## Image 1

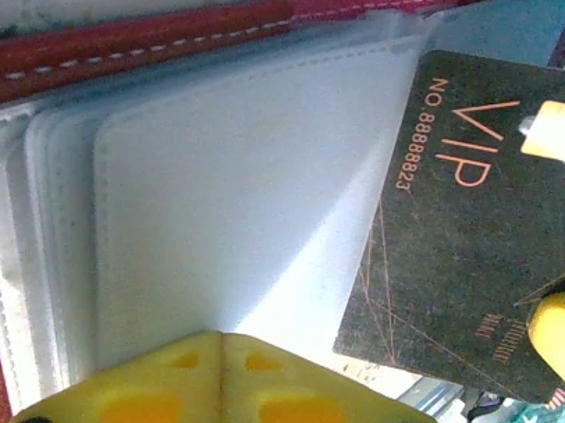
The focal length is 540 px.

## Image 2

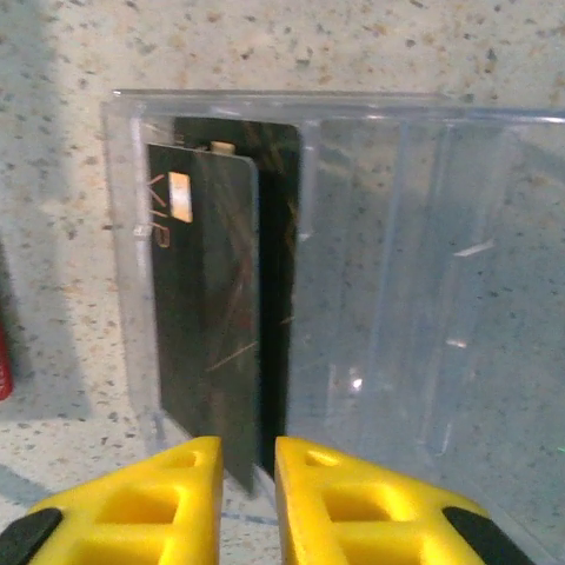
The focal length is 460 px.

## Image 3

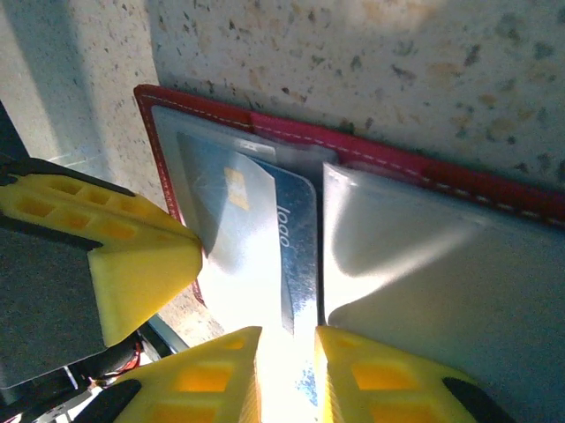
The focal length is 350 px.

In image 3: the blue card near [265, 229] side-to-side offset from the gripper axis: 6 mm to the left
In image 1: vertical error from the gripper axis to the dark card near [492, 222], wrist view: 16 mm up
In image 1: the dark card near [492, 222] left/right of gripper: right
